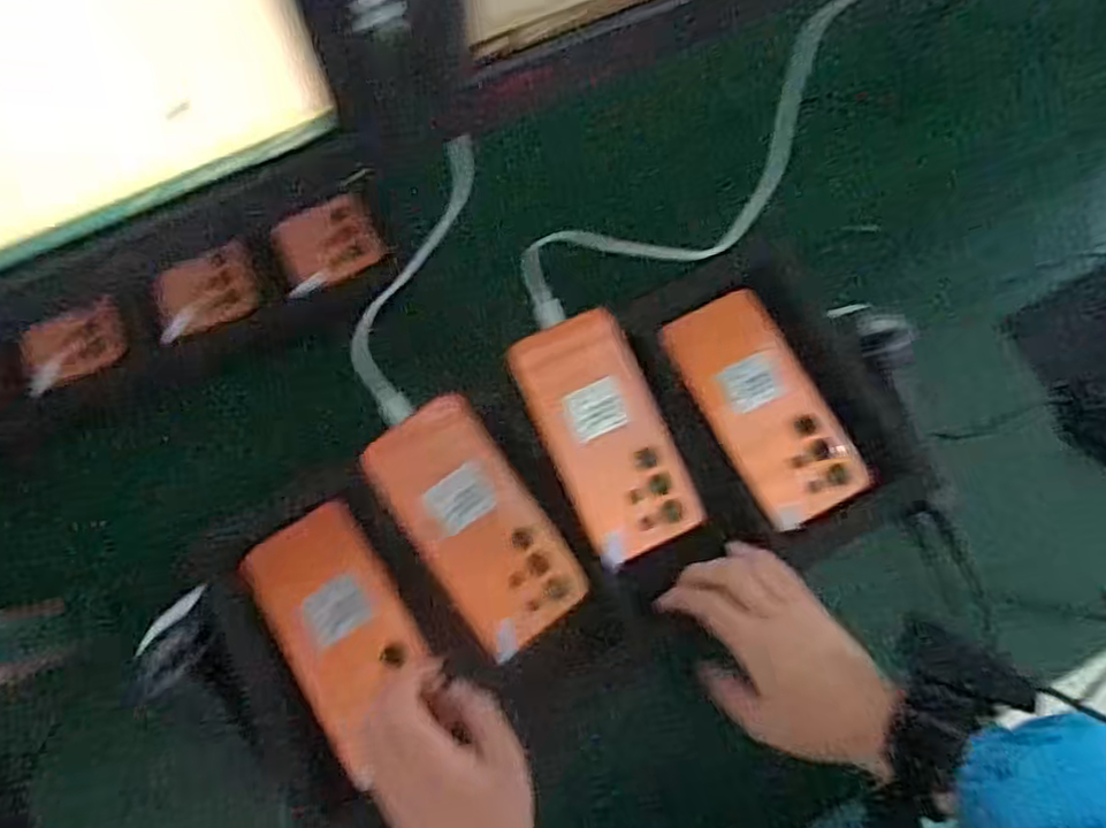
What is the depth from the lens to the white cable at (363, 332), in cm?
53.5
